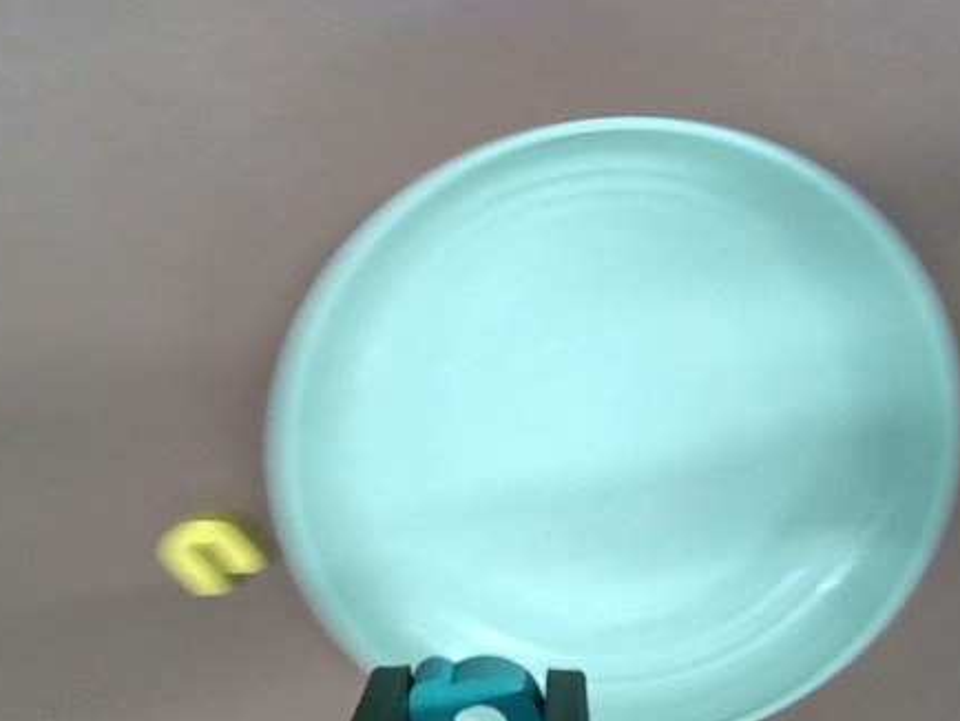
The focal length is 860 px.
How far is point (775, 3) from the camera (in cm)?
23.3
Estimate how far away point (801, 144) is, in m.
0.24
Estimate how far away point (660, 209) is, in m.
0.24
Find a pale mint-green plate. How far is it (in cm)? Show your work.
Position in the image: (613, 419)
Edges: (304, 311), (938, 535)
Apparent span = √((938 − 304)² + (535 − 311)²) = 672 px
Real span ≈ 19.6 cm
Distance = focal length × real span ÷ apparent span = 860 × 19.6 ÷ 672 = 25.1 cm
